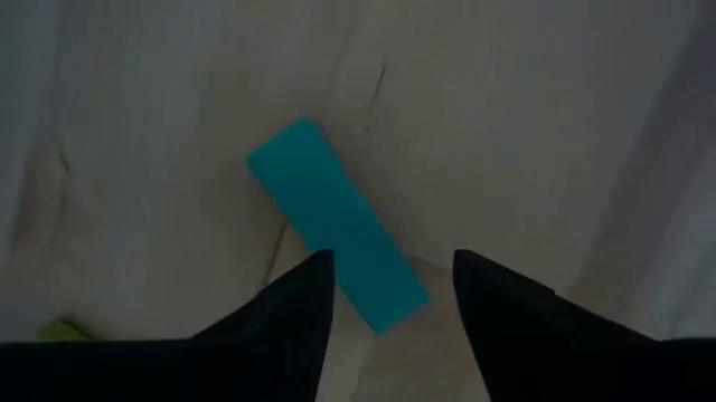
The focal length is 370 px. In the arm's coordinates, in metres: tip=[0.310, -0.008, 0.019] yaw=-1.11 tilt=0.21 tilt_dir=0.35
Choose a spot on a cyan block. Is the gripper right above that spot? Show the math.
Cyan block: pixel (336, 223)
Where the gripper would land: (391, 252)
Error right in the image ≈ -0.018 m
Error up in the image ≈ 0.010 m
Image right, in the arm's axes = (cos(yaw), sin(yaw)) = (cos(-1.11), sin(-1.11)) = (0.445, -0.896)
Image up, in the arm's axes = (-sin(yaw), cos(yaw)) = (0.896, 0.445)
Move = error right × image right + error up × image up = -0.018 × (0.445, -0.896) + 0.010 × (0.896, 0.445) = (0.001, 0.021) m
New position = tip + move = (0.310, -0.008) + (0.001, 0.021) = (0.311, 0.013) m
Distance to move = √(0.001² + 0.021²) = 0.021 m
Lined up (within 0.02 m)? 0.021 ≥ 0.02, so no
